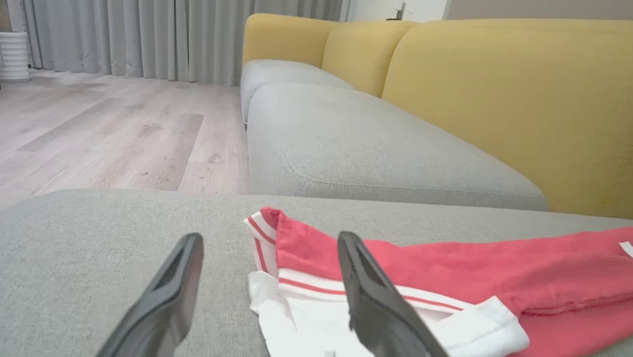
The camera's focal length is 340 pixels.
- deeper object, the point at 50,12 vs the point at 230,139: The point at 50,12
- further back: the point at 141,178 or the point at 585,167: The point at 141,178
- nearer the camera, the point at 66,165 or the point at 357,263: The point at 357,263
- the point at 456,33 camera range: 1.22 m
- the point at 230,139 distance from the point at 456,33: 1.11 m
